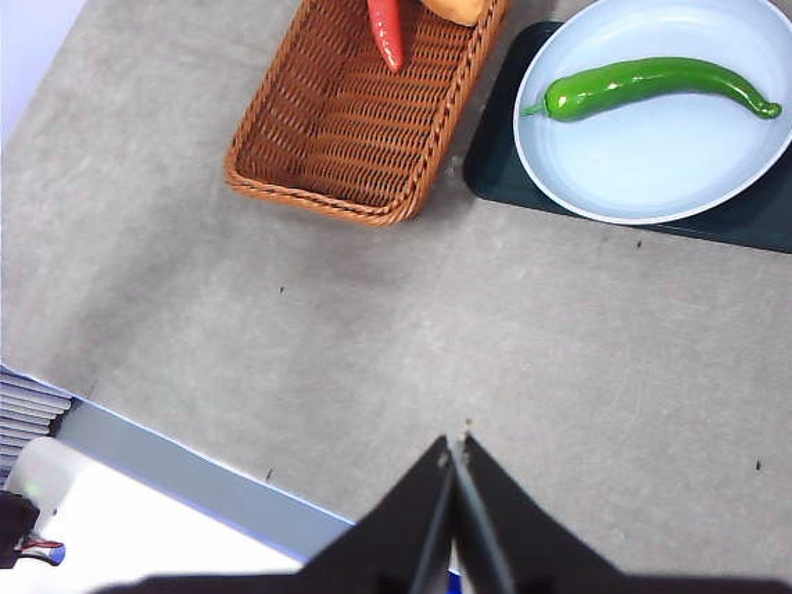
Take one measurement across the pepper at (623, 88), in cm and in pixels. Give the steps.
Real size ≈ 14.2 cm
Edge pixels: (547, 89), (753, 87)
Size in the image = sqrt((753 - 547)^2 + (89 - 87)^2) = 206 px
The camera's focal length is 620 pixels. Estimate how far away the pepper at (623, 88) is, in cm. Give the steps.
Distance = focal length * real size / size in the image = 620 * 14.2 / 206 = 42.7 cm
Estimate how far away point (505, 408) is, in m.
0.442
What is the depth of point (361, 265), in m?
0.524
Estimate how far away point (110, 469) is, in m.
0.563
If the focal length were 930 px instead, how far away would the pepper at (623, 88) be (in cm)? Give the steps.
Distance = focal length * real size / size in the image = 930 * 14.2 / 206 = 64.1 cm
